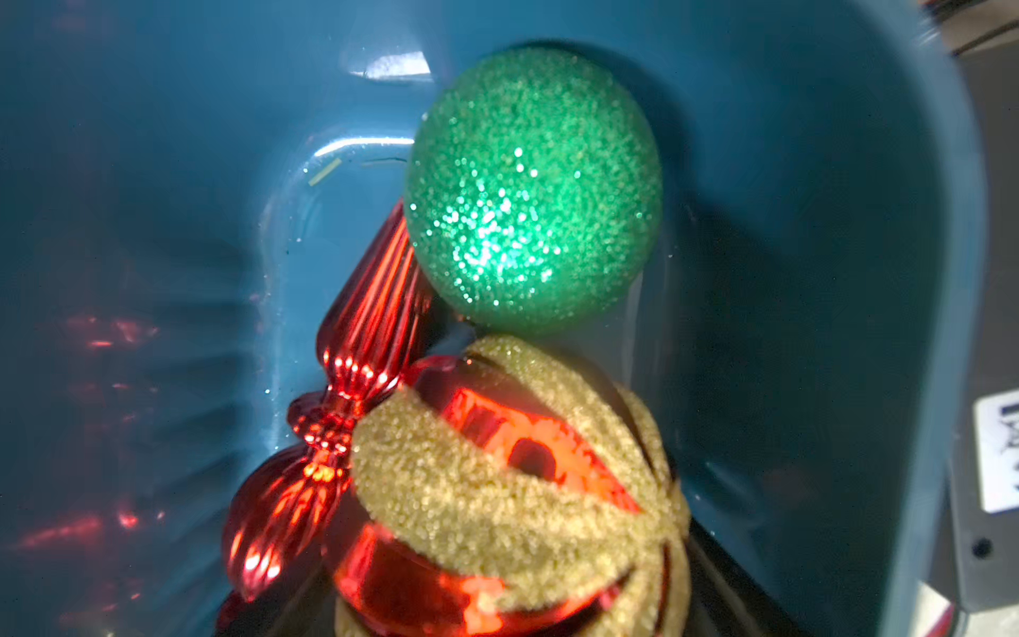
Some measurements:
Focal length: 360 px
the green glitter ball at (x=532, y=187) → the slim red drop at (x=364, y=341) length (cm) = 5.8
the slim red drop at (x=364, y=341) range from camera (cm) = 9.5
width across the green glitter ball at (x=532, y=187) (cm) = 5.7
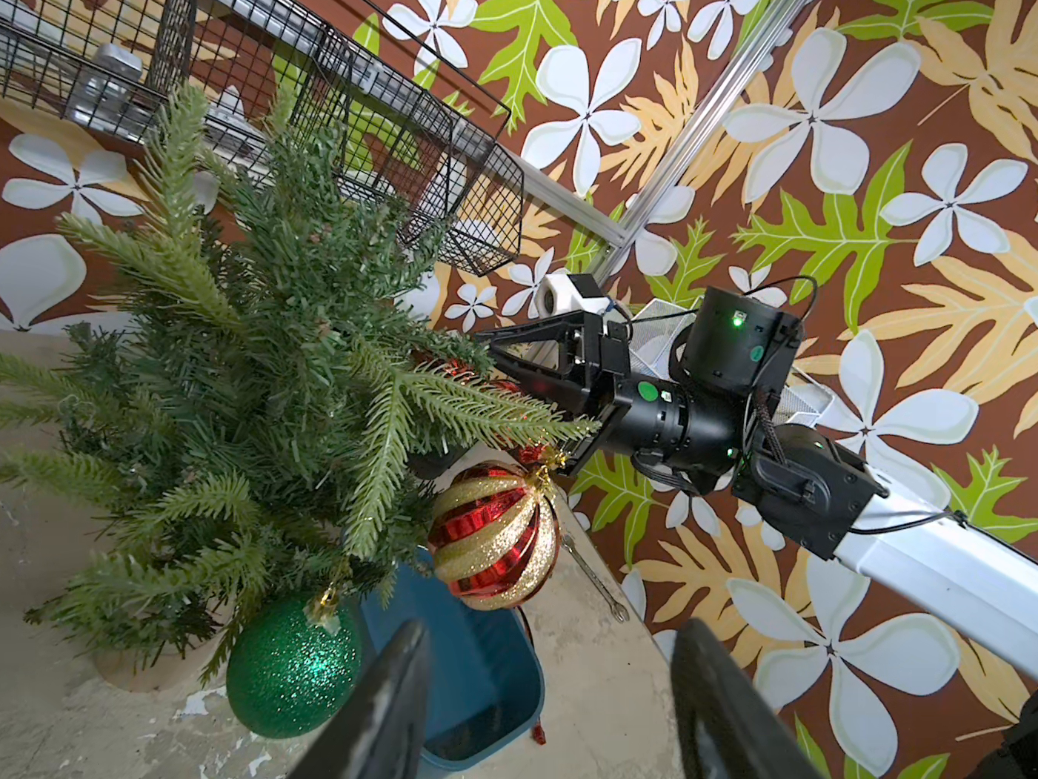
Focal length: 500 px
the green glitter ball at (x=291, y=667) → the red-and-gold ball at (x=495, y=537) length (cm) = 10.0
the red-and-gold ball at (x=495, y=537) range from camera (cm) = 24.1
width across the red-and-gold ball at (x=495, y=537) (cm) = 6.7
